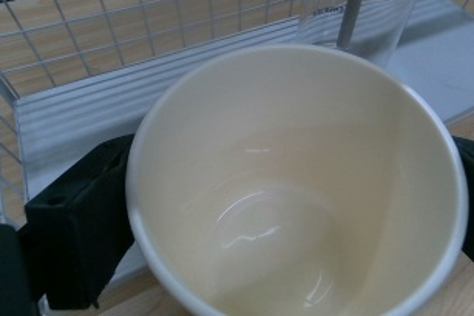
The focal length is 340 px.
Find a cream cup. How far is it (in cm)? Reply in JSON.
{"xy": [297, 193], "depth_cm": 13.3}
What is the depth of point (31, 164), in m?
0.204
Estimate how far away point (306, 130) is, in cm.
11.9
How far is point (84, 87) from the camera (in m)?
0.244
